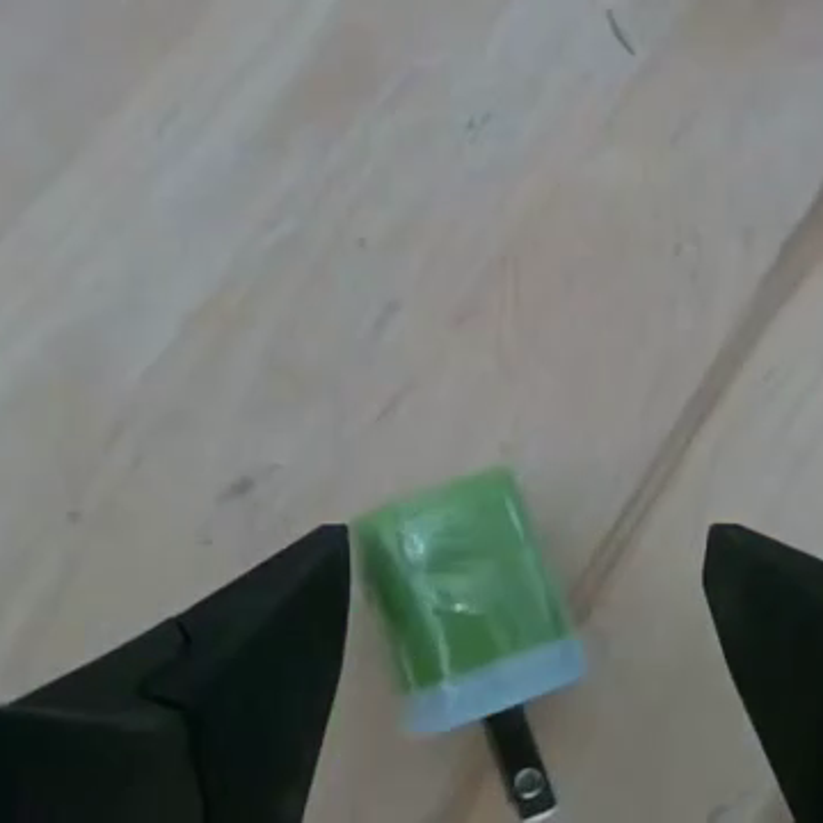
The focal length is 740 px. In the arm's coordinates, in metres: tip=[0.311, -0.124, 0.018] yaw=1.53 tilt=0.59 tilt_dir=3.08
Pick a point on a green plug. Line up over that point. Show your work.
Green plug: at (456, 600)
Going straight down, the gripper lands at: (524, 548)
Offset right in the image ≈ -0.010 m
Offset up in the image ≈ -0.007 m
Image right, in the arm's axes = (cos(yaw), sin(yaw)) = (cos(1.53), sin(1.53)) = (0.041, 0.999)
Image up, in the arm's axes = (-sin(yaw), cos(yaw)) = (-0.999, 0.041)
Move = offset right × image right + offset up × image up = -0.010 × (0.041, 0.999) + (-0.007) × (-0.999, 0.041) = (0.007, -0.010) m
New position = tip + move = (0.311, -0.124) + (0.007, -0.010) = (0.318, -0.134) m
Distance to move = √(0.007² + (-0.010)²) = 0.012 m
Lined up to begin with (within 0.02 m)? 0.012 < 0.02, so yes
